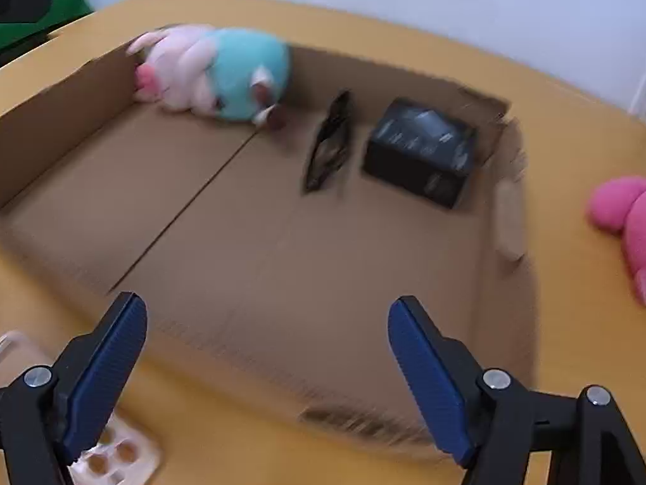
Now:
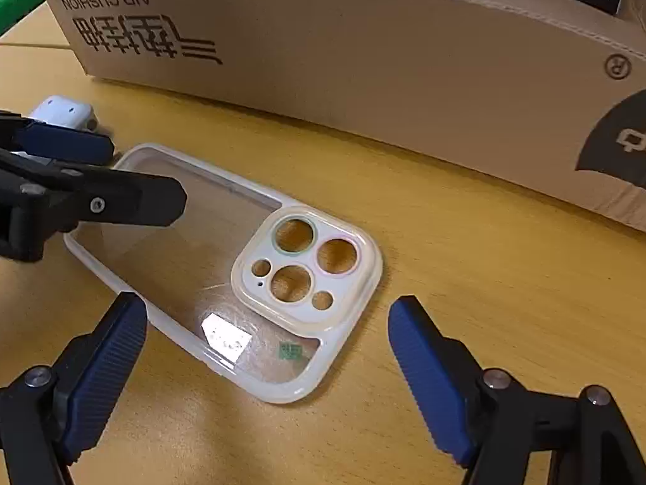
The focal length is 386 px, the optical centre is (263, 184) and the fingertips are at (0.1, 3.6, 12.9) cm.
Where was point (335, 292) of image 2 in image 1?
[124, 474]
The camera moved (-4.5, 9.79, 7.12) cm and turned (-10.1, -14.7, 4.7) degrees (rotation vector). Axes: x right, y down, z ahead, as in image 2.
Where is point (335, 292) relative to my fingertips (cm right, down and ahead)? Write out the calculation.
In image 1: (124, 474)
Lens distortion: too large to triangulate
Depth by eye ≈ 13.1 cm
Right of the camera = (x - centre x) · depth / focal length = (335 - 263) · 13.1 / 386 = 2.4 cm
Down from the camera = (y - centre y) · depth / focal length = (292 - 184) · 13.1 / 386 = 3.7 cm
Offset = (right, down, depth) - fingertips = (2.4, 3.7, 13.1) - (0.1, 3.6, 12.9) = (2.3, 0.1, 0.2) cm
Is that point where the fingertips would close? maybe
